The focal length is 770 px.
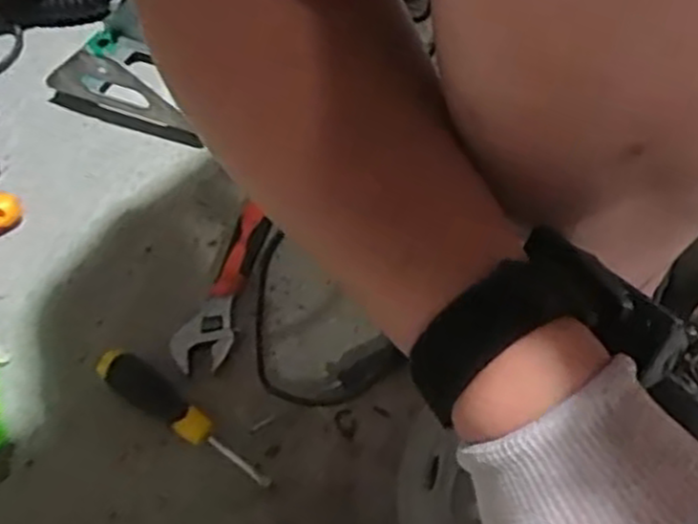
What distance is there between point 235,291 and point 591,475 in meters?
0.47

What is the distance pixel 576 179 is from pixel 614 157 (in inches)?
0.75

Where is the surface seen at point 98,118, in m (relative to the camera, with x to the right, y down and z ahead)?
(-0.245, -0.142, 0.784)

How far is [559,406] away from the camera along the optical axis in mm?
208

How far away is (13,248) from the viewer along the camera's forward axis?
69.7 centimetres

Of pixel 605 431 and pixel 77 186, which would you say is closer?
pixel 605 431

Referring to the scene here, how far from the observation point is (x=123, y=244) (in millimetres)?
684

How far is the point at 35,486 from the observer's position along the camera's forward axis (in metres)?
0.58

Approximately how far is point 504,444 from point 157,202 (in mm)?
561

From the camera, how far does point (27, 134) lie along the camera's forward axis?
780mm

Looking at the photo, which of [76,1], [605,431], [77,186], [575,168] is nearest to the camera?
[605,431]

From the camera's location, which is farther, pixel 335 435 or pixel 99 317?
pixel 99 317

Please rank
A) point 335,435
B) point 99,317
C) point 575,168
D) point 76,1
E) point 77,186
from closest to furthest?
point 575,168
point 335,435
point 99,317
point 77,186
point 76,1

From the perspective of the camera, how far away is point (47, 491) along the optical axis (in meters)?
0.57

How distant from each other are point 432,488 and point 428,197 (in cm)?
29.5

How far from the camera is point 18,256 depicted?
0.69 m

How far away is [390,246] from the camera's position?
9.33 inches

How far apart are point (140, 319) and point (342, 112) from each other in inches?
16.47

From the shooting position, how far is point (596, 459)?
20.2cm

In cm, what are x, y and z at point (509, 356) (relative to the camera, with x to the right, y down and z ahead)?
(4.6, 2.7, 21.7)

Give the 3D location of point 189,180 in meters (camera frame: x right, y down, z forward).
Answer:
(-0.146, -0.076, 0.727)

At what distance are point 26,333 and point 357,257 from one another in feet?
1.56
